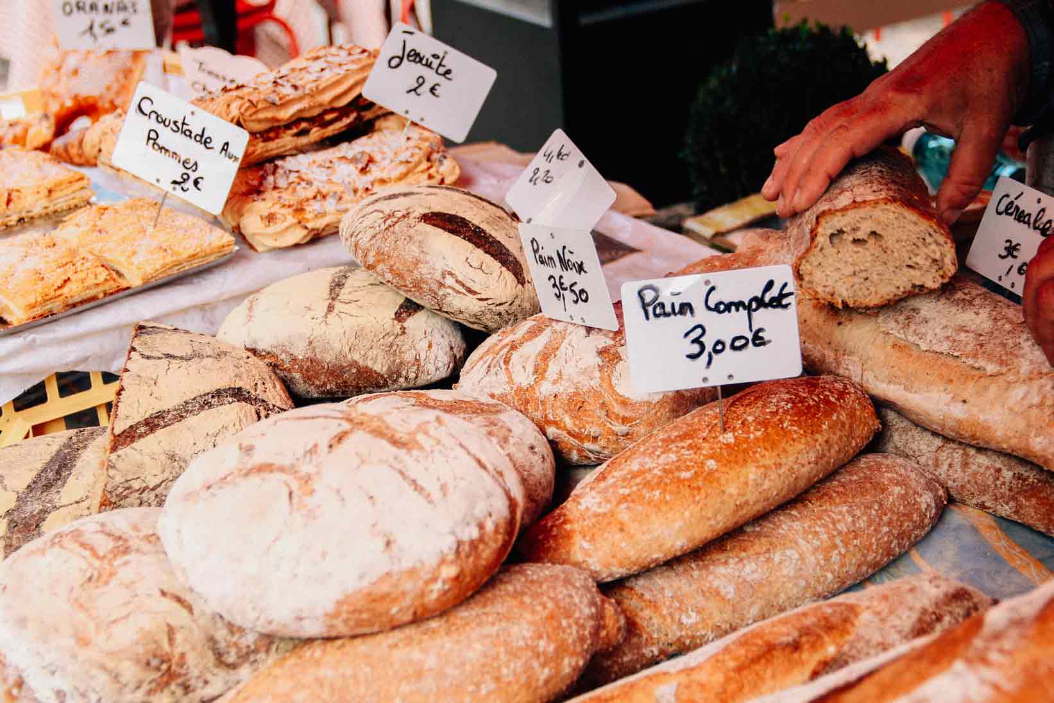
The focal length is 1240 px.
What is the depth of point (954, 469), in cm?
87.2
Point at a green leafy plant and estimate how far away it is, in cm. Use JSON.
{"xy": [768, 103], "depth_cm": 168.6}
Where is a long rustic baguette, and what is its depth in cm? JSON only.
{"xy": [773, 562], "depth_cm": 78.4}
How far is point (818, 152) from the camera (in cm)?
87.7
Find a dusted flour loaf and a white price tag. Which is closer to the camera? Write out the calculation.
Dusted flour loaf: at (353, 511), depth ≈ 68.1 cm
White price tag: at (713, 328), depth ≈ 78.1 cm
Depths: 68.1 < 78.1
Closer to the camera: dusted flour loaf
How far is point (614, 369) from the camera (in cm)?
88.2
